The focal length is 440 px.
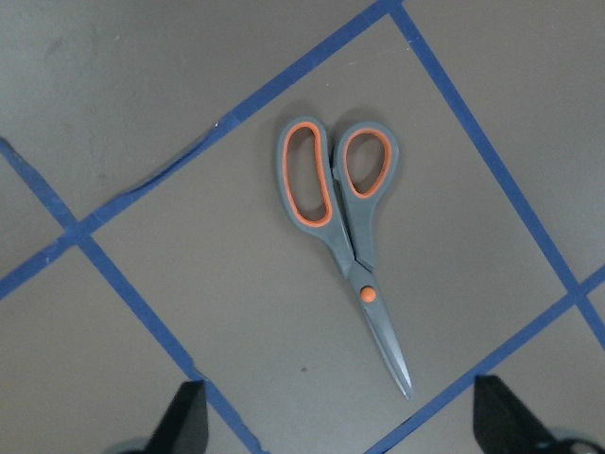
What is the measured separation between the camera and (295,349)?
0.949ft

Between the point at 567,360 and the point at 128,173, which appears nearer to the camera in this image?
the point at 128,173

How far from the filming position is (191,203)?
272 millimetres

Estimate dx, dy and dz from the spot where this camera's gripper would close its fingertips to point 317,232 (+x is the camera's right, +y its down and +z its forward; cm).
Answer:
(-0.4, -5.6, 11.0)

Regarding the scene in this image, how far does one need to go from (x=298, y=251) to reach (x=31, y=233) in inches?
6.36

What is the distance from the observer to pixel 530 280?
30.2 cm

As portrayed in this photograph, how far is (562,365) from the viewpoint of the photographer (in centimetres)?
31.2

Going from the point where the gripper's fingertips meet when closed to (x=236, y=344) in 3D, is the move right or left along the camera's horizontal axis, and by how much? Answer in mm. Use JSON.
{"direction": "left", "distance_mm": 56}

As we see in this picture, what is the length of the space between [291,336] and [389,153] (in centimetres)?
13.3

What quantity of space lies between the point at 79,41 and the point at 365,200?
7.56 inches

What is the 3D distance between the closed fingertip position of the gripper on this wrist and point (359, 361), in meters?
0.141

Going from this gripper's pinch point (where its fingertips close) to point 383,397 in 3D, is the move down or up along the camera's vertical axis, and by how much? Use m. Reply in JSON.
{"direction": "down", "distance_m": 0.058}

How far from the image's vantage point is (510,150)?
0.290 meters

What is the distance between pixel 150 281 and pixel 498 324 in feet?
0.769

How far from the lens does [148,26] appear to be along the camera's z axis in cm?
25.8

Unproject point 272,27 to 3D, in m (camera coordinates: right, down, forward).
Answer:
(-0.019, -0.122, 0.266)

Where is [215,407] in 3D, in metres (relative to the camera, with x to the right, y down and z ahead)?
(-0.058, 0.117, 0.287)

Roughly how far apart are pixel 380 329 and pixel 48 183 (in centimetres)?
22.4

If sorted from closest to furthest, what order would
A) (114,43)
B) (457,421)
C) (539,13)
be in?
(114,43)
(539,13)
(457,421)

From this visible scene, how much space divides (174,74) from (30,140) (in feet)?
0.304

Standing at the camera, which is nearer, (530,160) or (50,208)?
(50,208)

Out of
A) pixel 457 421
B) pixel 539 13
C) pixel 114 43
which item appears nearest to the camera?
pixel 114 43

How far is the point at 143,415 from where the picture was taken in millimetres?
283

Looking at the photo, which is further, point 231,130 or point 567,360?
point 567,360

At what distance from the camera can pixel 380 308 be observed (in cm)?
28.4

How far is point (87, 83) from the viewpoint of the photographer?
0.258 metres

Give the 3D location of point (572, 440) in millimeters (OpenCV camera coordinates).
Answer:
(196, 155, 318)
